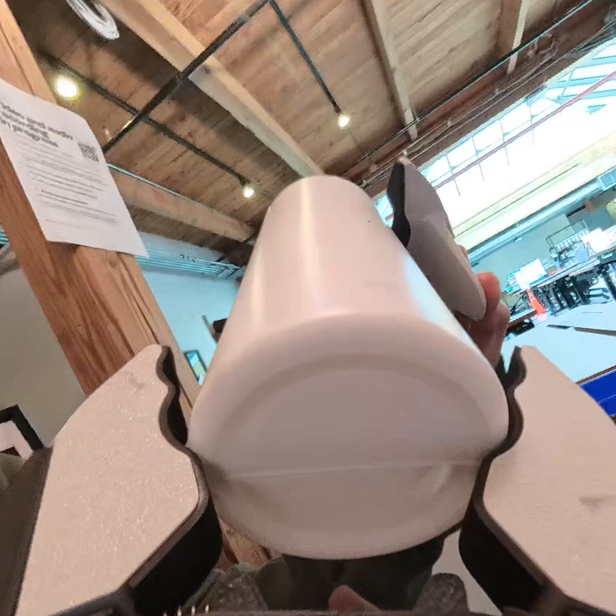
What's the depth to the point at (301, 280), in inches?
~4 inches

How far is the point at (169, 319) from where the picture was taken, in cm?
~433 centimeters

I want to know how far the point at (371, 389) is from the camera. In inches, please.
~3 inches

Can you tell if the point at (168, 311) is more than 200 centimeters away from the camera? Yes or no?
yes

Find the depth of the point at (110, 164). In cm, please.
~363 centimeters

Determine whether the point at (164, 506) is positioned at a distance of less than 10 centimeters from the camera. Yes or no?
yes

